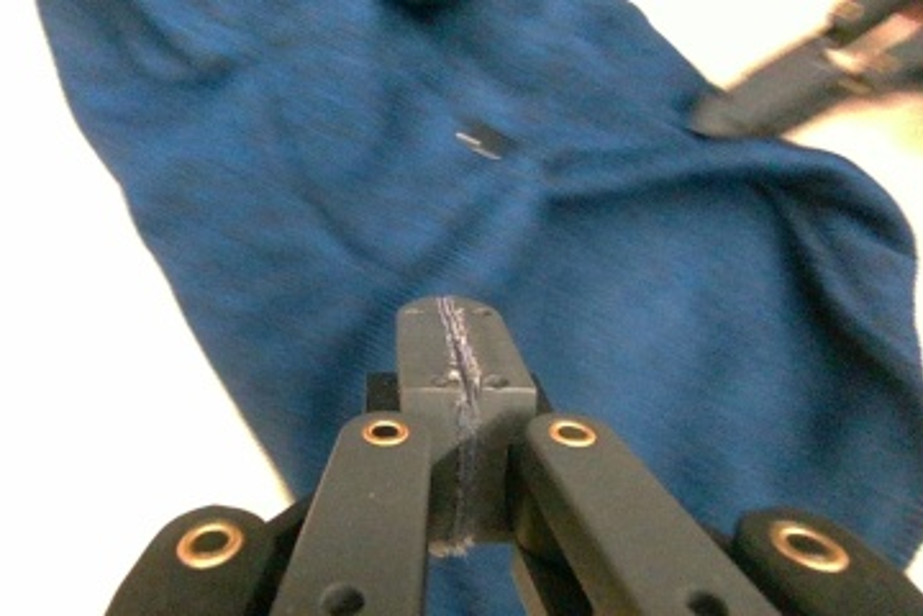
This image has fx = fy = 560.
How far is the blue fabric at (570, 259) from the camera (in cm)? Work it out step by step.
Actual span ≈ 25.3 cm
Edges: (131, 207), (910, 300)
Span in the image = sqrt((910 - 131)^2 + (300 - 207)^2) = 785 px
Depth = focal length * actual span / span in the image = 560 * 25.3 / 785 = 18.0 cm
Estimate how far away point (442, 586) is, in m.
0.14
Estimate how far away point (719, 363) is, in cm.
17.3
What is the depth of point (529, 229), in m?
0.18
